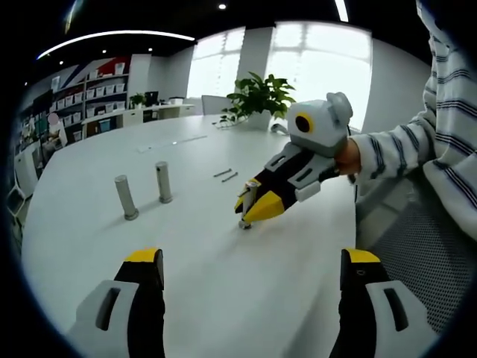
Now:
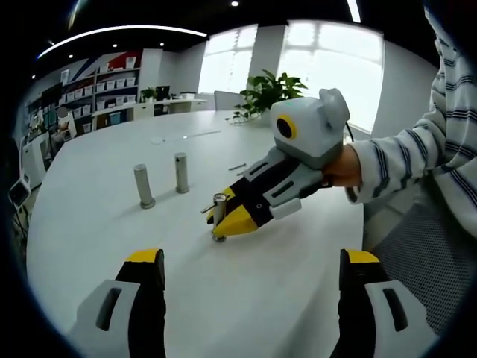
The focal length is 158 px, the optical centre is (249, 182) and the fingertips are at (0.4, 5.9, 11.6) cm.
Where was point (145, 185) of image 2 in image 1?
[127, 197]
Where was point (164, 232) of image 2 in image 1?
[150, 241]
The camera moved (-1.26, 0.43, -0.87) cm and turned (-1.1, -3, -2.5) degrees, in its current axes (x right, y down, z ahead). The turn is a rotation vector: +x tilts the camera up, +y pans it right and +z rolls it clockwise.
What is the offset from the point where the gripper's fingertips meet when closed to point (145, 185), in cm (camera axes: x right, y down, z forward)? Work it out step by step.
In image 1: (127, 197)
Lens distortion: too large to triangulate
Depth ~ 18.8 cm
Right of the camera ~ -14.7 cm
Down from the camera ~ 0.5 cm
Offset = (right, down, depth) - fingertips = (-14.7, 0.5, 18.8) - (0.4, 5.9, 11.6) = (-15.1, -5.4, 7.2) cm
If I closed now, would that point be between the fingertips? no
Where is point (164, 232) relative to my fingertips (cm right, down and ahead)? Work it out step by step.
In image 1: (150, 241)
Lens distortion: too large to triangulate
Depth ~ 17.5 cm
Right of the camera ~ -10.9 cm
Down from the camera ~ 6.4 cm
Offset = (right, down, depth) - fingertips = (-10.9, 6.4, 17.5) - (0.4, 5.9, 11.6) = (-11.3, 0.5, 5.9) cm
If I closed now, would that point be between the fingertips? no
